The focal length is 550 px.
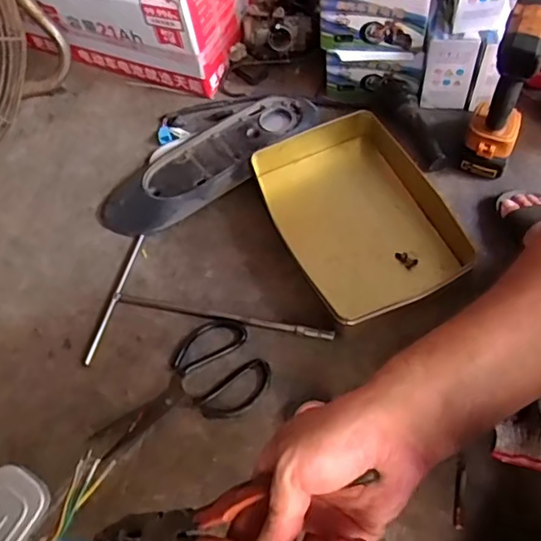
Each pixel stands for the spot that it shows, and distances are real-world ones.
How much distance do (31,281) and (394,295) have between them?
0.508 meters

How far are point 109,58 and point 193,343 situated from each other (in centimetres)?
57.8

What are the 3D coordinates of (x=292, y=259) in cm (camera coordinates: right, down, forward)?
(3.2, -1.6, 77.7)

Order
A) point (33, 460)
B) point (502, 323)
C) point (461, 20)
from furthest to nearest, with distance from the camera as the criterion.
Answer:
point (461, 20)
point (33, 460)
point (502, 323)

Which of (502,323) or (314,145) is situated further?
(314,145)

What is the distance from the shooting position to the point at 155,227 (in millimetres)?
826

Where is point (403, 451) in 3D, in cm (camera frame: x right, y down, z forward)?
(7.5, 10.1, 31.4)

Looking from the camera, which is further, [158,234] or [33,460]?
[158,234]

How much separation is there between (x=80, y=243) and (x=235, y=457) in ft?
1.279

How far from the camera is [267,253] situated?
78.8 cm

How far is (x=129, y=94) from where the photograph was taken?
99.4cm

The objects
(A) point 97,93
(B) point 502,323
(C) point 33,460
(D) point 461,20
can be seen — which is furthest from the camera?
(A) point 97,93

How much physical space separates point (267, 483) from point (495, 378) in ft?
0.490

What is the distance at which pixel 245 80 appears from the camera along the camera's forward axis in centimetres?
97.2

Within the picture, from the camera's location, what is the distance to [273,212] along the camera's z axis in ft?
2.658

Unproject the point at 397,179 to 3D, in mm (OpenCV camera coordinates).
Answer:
(196, -141, 838)

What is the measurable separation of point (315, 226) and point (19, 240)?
440mm

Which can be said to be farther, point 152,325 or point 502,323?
point 152,325

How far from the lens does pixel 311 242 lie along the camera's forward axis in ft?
2.580

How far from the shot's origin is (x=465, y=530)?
608 mm

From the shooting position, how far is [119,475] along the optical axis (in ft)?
2.196

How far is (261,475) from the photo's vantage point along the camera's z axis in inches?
13.79

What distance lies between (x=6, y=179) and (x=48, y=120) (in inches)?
5.41
